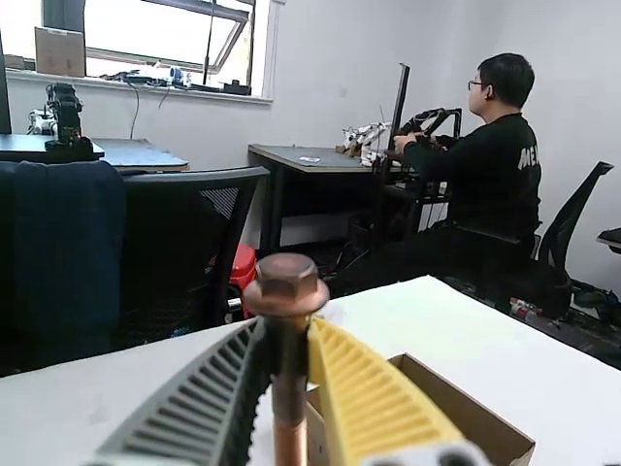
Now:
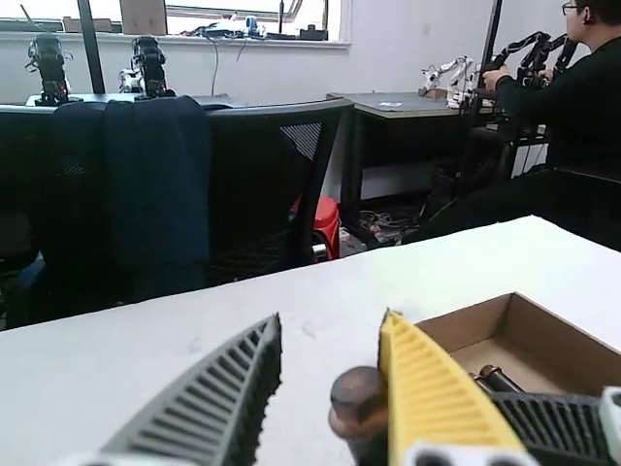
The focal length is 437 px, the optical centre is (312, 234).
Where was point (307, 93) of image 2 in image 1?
[228, 143]
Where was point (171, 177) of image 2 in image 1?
[83, 239]
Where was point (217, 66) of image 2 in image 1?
[137, 112]
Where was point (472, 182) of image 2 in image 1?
[382, 234]
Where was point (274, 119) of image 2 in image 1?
[193, 185]
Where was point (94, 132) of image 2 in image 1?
[2, 193]
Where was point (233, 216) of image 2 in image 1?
[147, 274]
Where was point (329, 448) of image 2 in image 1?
out of view
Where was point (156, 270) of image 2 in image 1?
[60, 333]
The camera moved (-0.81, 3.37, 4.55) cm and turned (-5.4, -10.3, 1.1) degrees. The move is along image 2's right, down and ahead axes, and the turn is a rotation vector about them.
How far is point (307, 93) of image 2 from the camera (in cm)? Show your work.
Same point in image 1: (228, 143)
Lens distortion: small
Corrected for the turn = (228, 143) rotated by (5.4, 10.3, -1.1) degrees = (304, 102)
Shift in y = 102 - 93 = 9 px, too small to triangulate
Estimated depth ≈ 247.0 cm
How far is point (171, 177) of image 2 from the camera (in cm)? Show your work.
Same point in image 1: (83, 239)
Lens distortion: small
Corrected for the turn = (83, 239) rotated by (5.4, 10.3, -1.1) degrees = (175, 202)
Shift in y = 202 - 177 = 25 px
Pixels from centre = 202 - 234 = -32 px
Depth = (focal length · move down - pixels from centre · move ahead) / shift = (437 · 3.37 - (-32) · 4.55) / 25 = (1472.69 - (-145.6)) / 25 = 1618.29 / 25 = 64.7 cm
